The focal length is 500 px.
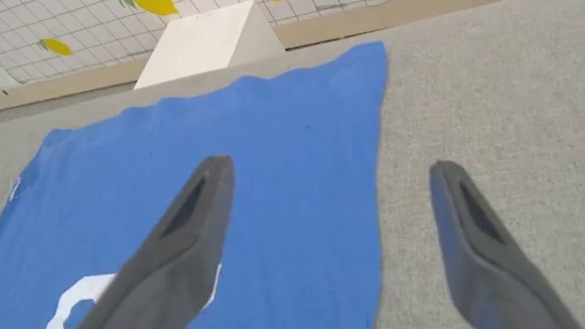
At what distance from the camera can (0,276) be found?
16.29 inches

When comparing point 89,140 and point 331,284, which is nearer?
point 331,284

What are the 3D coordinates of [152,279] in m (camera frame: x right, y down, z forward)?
(-0.021, 0.017, 0.077)

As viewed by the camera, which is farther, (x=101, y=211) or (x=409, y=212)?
(x=101, y=211)

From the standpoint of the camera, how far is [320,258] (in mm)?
294

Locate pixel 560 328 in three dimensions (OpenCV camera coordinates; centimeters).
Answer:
(3.8, 2.3, 6.9)

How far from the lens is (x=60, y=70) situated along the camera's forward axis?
128.8cm

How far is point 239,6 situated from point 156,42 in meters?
0.26

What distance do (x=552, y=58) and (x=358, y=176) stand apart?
148 millimetres

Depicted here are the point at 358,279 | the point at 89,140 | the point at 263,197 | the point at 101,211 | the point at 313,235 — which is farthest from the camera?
the point at 89,140

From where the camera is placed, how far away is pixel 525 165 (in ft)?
0.90

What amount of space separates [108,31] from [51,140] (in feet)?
2.30

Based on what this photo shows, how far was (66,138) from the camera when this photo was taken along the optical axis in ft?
1.67

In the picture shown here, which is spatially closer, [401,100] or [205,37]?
[401,100]

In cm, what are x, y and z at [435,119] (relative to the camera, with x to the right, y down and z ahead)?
(9.4, -3.0, 32.1)

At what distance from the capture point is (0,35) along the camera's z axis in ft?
3.99

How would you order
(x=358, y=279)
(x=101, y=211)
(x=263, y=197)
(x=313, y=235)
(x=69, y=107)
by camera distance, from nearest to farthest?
(x=358, y=279)
(x=313, y=235)
(x=263, y=197)
(x=101, y=211)
(x=69, y=107)

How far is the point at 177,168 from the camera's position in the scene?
1.312ft

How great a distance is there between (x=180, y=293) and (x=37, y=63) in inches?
54.72

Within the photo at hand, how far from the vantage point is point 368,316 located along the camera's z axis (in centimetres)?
26.1

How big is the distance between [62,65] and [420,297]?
124.5 cm

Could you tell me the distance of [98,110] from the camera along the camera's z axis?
525 millimetres

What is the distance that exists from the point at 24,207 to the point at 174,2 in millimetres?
674
